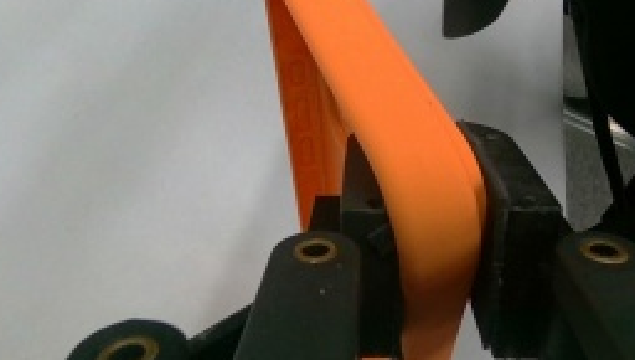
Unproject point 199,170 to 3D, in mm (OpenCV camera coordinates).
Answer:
(-54, -5, 257)

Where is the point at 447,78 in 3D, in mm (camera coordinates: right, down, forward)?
(82, -64, 331)

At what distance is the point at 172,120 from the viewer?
0.268m

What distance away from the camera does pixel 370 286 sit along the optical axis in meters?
0.083

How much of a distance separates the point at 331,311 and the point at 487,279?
29 mm

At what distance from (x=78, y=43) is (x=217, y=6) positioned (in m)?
0.079

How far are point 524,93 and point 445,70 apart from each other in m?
0.057

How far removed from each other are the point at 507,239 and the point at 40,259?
0.198m

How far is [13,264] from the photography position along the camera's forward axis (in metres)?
0.217

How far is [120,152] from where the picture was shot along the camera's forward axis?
0.252m

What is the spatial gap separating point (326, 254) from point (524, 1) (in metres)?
0.385

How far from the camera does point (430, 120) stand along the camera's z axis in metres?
0.087

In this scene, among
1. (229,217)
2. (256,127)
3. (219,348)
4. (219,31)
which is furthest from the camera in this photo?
(219,31)

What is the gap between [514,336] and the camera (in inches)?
3.13

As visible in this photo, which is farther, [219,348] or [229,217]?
[229,217]

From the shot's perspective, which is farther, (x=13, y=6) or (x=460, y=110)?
(x=460, y=110)

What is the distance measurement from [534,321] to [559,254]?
13mm

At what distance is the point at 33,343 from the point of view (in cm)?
20.5

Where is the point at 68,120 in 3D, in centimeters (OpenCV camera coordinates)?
(-11.2, -2.7, 25.5)

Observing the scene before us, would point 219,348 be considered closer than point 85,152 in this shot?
Yes

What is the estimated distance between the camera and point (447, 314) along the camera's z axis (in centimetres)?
9.0

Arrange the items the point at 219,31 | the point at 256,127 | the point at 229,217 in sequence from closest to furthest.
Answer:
the point at 229,217, the point at 256,127, the point at 219,31

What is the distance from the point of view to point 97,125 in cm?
25.7
